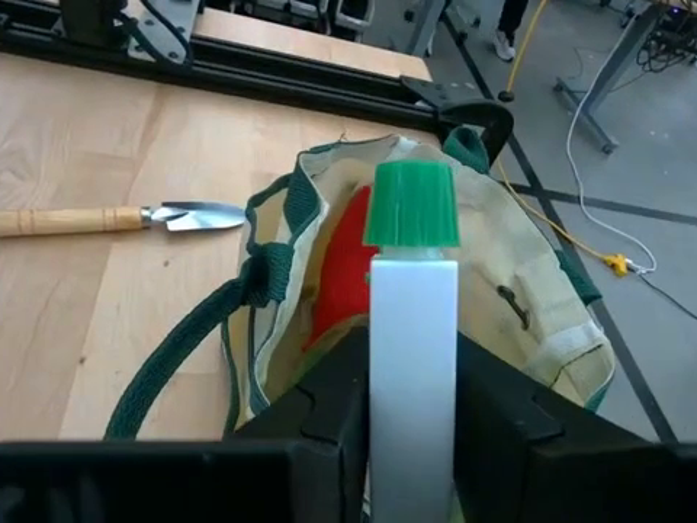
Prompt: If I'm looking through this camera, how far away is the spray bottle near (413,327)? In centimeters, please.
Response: around 8.2 centimeters

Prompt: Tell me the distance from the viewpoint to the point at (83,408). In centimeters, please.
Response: around 25.4 centimeters

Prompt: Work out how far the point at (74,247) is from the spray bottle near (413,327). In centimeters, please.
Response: around 30.8 centimeters

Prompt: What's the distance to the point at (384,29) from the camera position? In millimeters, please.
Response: around 2532 millimeters

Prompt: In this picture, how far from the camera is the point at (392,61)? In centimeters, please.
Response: around 62.6 centimeters

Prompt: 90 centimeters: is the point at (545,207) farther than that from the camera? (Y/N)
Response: Y

